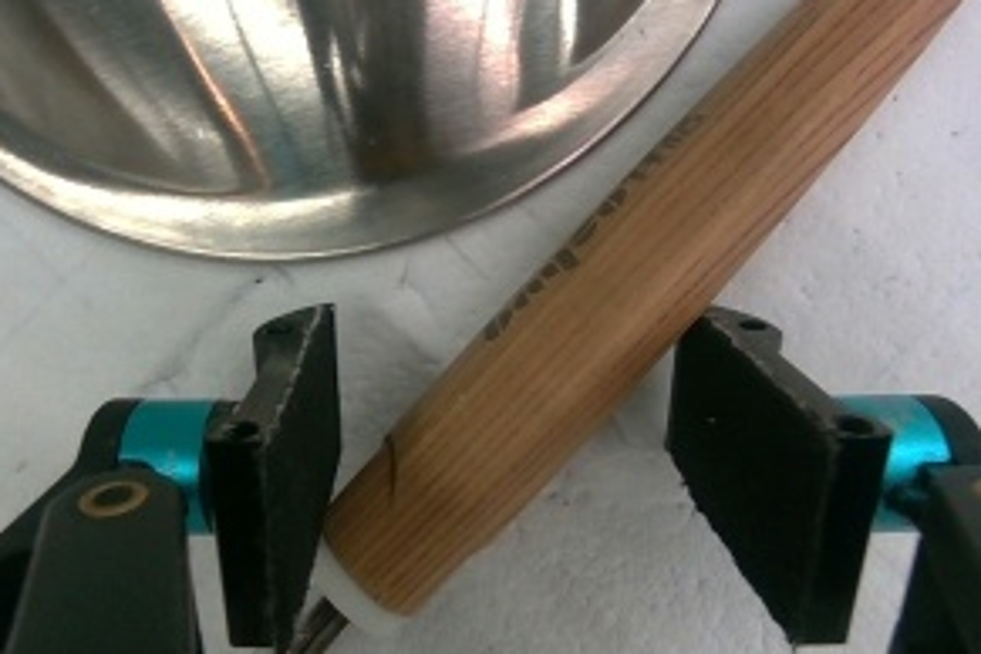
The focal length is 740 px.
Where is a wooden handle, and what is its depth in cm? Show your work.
Location: (547, 372)
Edges: (615, 194), (720, 289)
Size in the image = sqrt((720 - 615)**2 + (289 - 194)**2) = 142 px
Physical size ~ 1.7 cm
Distance from the camera = focal length * physical size / size in the image = 740 * 1.7 / 142 = 8.9 cm
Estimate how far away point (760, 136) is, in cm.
8.8
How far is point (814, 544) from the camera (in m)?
0.065
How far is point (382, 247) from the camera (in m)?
0.104
